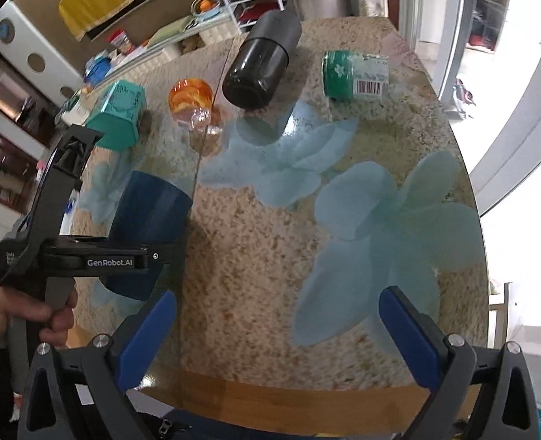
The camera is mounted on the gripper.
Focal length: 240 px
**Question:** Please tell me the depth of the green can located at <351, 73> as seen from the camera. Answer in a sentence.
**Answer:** The camera sees the green can located at <351, 73> at a depth of 219 mm.

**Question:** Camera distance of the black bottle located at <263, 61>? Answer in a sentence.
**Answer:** The depth of the black bottle located at <263, 61> is 256 mm.

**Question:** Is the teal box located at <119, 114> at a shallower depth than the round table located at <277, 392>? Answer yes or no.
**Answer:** no

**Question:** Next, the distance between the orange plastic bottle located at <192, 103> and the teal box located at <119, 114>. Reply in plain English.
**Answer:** Straight-line distance, the orange plastic bottle located at <192, 103> to the teal box located at <119, 114>: 143 mm.

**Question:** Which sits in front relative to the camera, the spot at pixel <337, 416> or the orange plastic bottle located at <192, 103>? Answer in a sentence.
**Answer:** Between the spot at pixel <337, 416> and the orange plastic bottle located at <192, 103>, the one closer to the camera is the spot at pixel <337, 416>.

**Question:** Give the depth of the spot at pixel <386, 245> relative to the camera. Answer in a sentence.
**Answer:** In this image, the depth of the spot at pixel <386, 245> is roughly 208 mm.

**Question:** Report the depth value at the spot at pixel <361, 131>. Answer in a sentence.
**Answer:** The distance between the lens and the spot at pixel <361, 131> is 253 mm.

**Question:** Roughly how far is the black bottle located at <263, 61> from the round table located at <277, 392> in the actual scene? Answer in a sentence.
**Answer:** Measured in 3D, the distance from the black bottle located at <263, 61> to the round table located at <277, 392> is 370 mm.

